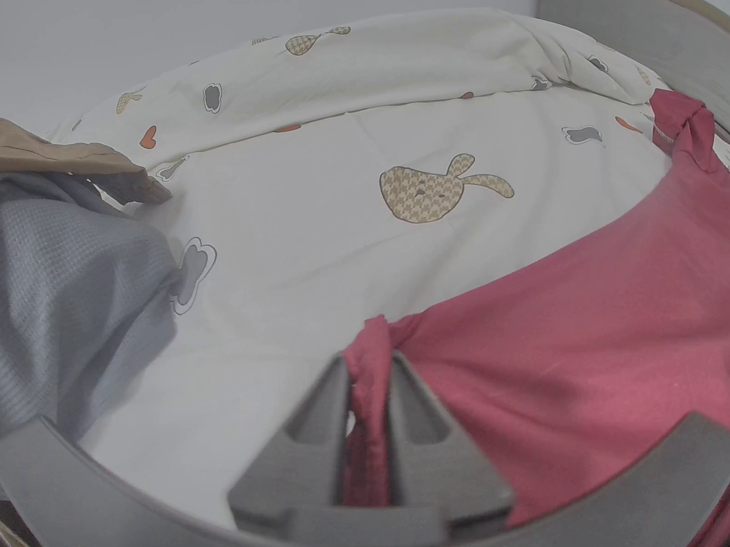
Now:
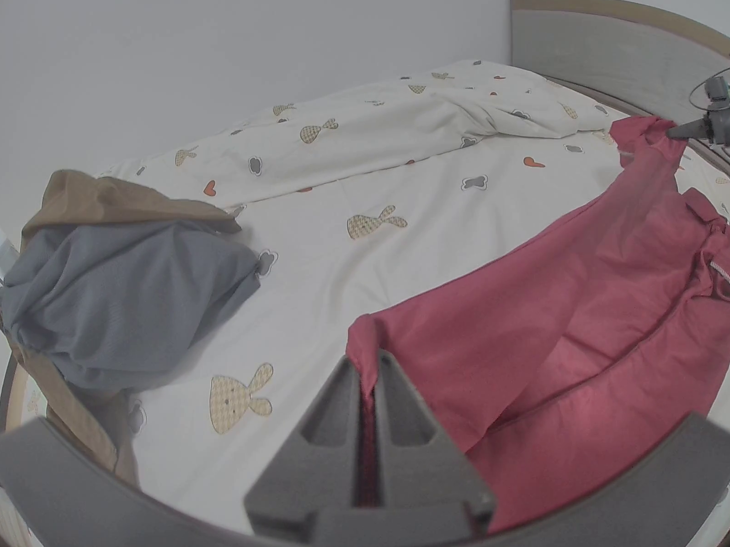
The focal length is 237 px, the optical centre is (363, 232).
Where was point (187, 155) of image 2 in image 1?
[131, 98]
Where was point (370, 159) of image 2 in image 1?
[403, 84]
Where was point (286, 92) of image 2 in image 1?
[271, 25]
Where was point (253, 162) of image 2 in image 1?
[209, 93]
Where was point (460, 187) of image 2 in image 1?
[566, 139]
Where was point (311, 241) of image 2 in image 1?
[297, 222]
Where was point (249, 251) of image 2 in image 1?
[160, 245]
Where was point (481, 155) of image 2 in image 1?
[565, 103]
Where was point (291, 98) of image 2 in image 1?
[278, 32]
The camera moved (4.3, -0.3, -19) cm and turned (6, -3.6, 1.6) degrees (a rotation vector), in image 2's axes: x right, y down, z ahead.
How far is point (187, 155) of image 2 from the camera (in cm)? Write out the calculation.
In image 1: (131, 98)
Lens distortion: too large to triangulate
Depth ≈ 56.8 cm
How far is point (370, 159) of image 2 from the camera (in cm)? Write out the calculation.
In image 1: (403, 84)
Lens distortion: too large to triangulate
Depth ≈ 44.3 cm
